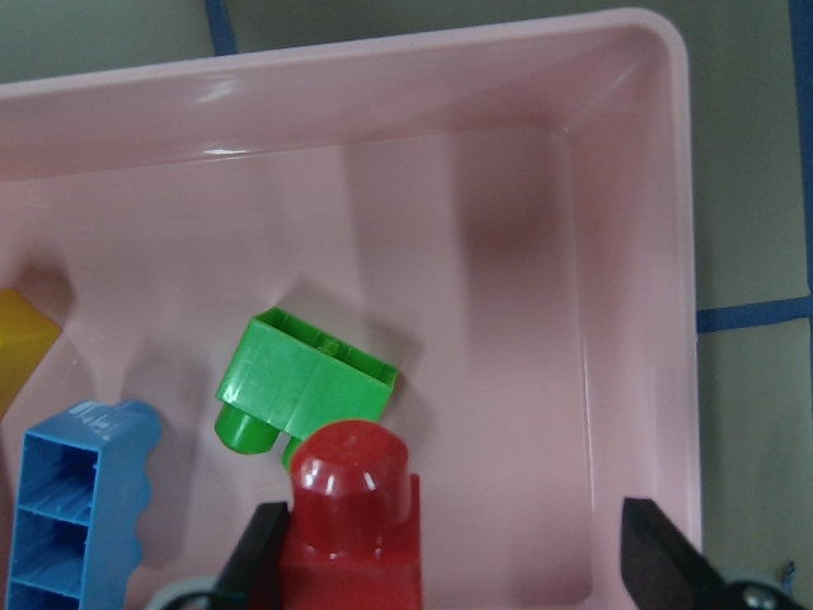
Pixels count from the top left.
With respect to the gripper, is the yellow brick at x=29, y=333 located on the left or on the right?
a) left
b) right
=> a
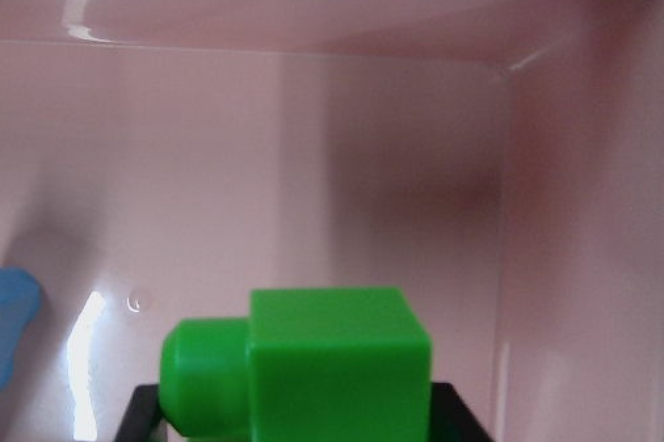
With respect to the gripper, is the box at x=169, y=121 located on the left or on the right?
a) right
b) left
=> b
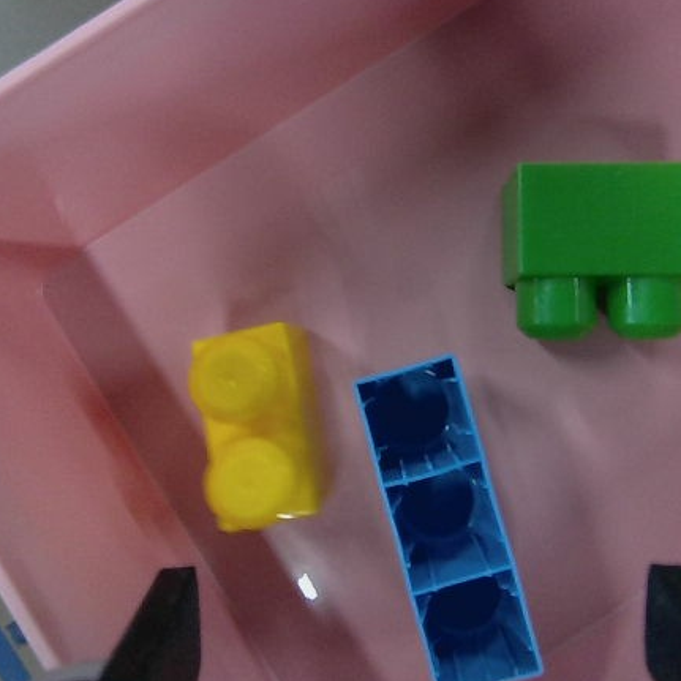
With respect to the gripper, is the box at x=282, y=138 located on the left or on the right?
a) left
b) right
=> a
